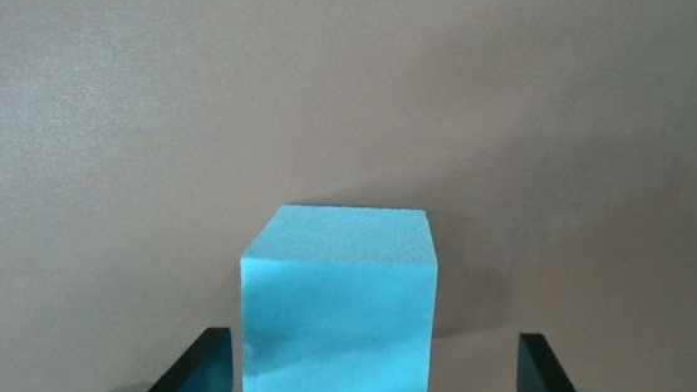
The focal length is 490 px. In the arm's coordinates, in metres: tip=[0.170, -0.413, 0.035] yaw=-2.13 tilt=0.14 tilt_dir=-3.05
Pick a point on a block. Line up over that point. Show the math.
Block: pixel (340, 319)
Going straight down, the gripper lands at: (375, 356)
Gap right in the image ≈ -0.010 m
Gap up in the image ≈ 0.022 m
Image right, in the arm's axes = (cos(yaw), sin(yaw)) = (cos(-2.13), sin(-2.13)) = (-0.531, -0.848)
Image up, in the arm's axes = (-sin(yaw), cos(yaw)) = (0.848, -0.531)
Move = gap right * image right + gap up * image up = -0.010 * (-0.531, -0.848) + 0.022 * (0.848, -0.531) = (0.024, -0.003) m
Target = tip + move = (0.170, -0.413) + (0.024, -0.003) = (0.194, -0.416) m
Length of the move = sqrt(0.024^2 + (-0.003)^2) = 0.024 m
Lined up before the move (within 0.02 m)? 0.024 >= 0.02, so no
